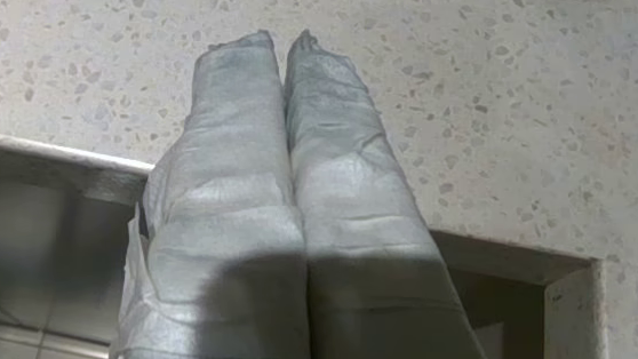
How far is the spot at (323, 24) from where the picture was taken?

26.7 centimeters

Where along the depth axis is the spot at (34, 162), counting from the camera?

24.3 centimeters

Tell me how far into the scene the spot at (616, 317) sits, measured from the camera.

24.2 centimeters

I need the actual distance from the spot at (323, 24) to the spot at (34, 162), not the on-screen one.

11.4 centimeters

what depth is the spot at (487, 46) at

27.1 centimeters

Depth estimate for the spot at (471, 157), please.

25.4 centimeters

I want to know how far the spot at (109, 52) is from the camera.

25.1 centimeters

